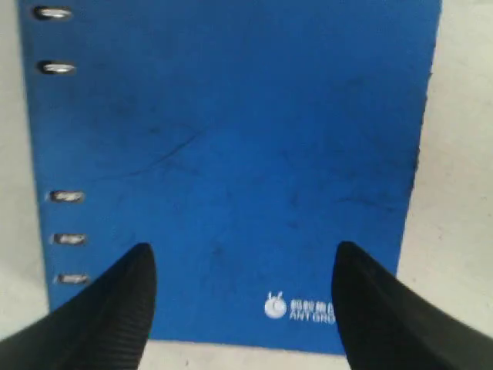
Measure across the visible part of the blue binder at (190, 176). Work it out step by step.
Actual size ~ 17.1 cm
Edges: (35, 176), (413, 176)
Size in pixels = 413 - 35 = 378 px
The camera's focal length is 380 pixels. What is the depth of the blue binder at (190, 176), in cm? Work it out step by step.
Depth = focal length * actual size / size in pixels = 380 * 17.1 / 378 = 17.2 cm
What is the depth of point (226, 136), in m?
0.166
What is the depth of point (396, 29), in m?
0.148
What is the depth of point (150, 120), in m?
0.168
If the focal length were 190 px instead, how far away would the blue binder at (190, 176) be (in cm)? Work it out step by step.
Depth = focal length * actual size / size in pixels = 190 * 17.1 / 378 = 8.6 cm
